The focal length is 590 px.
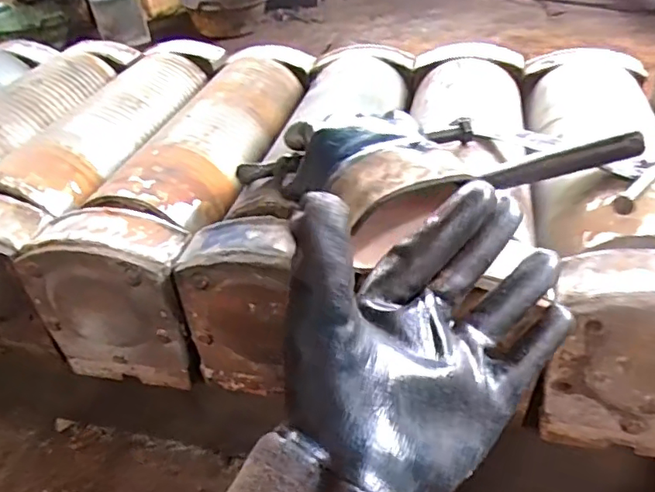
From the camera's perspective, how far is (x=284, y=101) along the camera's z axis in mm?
862

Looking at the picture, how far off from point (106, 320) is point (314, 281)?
0.370m

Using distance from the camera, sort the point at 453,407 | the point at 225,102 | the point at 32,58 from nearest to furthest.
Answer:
the point at 453,407 < the point at 225,102 < the point at 32,58

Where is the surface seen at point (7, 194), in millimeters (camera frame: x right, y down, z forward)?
(-347, -56, 636)

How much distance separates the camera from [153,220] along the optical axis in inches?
22.34

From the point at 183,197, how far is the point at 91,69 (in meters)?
0.532

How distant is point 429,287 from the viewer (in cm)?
33.3

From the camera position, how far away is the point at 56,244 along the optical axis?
550 millimetres

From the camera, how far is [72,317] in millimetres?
579

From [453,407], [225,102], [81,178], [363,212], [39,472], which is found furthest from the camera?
[39,472]

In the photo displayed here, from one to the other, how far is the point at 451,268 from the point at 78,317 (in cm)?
39.9

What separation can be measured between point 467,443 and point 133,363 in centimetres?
41.8

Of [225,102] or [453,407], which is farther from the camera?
[225,102]

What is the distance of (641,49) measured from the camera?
2250mm

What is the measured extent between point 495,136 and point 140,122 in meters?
0.482

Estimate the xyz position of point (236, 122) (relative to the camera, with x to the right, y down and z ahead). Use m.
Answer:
(-0.119, -0.161, 0.765)

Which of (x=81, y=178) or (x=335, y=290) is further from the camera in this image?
(x=81, y=178)

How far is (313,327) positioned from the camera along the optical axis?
0.274m

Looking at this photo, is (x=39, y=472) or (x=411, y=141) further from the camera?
(x=39, y=472)

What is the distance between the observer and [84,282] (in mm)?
549

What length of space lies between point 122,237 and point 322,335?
1.119 ft

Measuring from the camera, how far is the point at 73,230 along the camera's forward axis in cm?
56.2

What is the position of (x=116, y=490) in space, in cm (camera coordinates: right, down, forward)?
(-30.8, 35.7, 85.7)
